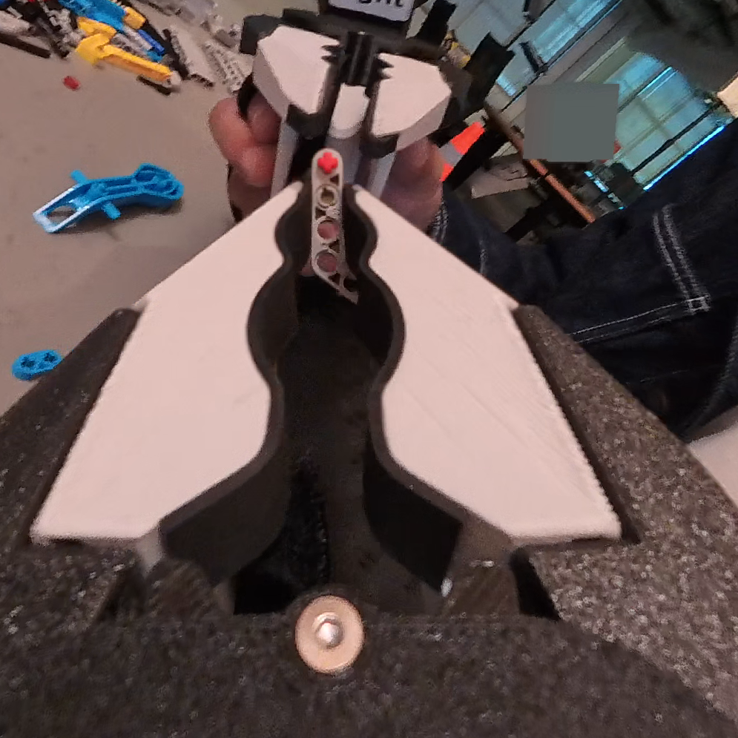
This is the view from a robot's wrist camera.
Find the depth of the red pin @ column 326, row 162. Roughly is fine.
13 centimetres
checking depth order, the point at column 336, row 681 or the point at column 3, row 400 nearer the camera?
The point at column 336, row 681
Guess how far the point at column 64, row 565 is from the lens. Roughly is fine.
6 centimetres
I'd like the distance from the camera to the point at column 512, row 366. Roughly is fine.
9 centimetres
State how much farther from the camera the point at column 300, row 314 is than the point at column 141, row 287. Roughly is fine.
5 centimetres
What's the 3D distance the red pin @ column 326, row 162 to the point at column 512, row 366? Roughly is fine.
7 centimetres
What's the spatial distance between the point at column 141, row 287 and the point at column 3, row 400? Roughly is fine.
9 centimetres
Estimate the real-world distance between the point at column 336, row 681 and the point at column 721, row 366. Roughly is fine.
33 centimetres
